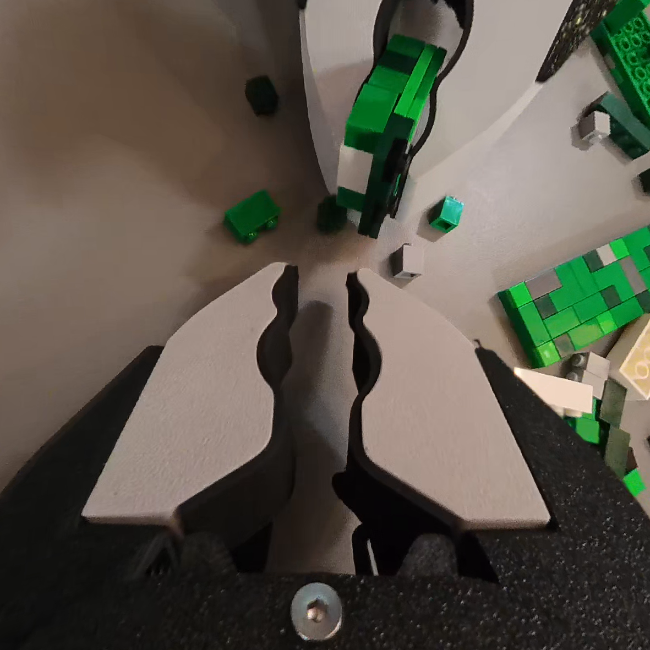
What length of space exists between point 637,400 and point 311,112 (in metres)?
0.169

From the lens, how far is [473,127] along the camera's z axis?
123mm

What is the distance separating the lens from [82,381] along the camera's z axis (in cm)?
12.8

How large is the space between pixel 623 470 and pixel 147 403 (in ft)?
0.554

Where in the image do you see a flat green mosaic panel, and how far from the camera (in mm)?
(594, 292), 177 mm

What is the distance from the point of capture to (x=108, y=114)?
0.143 meters

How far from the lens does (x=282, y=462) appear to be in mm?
73

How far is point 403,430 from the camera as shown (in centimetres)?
7.7

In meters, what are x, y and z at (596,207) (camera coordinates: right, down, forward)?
(0.119, -0.052, 0.194)

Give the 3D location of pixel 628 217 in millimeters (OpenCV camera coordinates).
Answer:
(136, -49, 198)

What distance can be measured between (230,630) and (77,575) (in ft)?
0.073

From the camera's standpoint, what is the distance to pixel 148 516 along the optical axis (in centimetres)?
6.4

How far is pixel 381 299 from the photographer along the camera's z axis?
0.358 ft

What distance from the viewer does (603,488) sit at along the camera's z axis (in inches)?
2.70

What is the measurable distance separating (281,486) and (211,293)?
0.267 ft
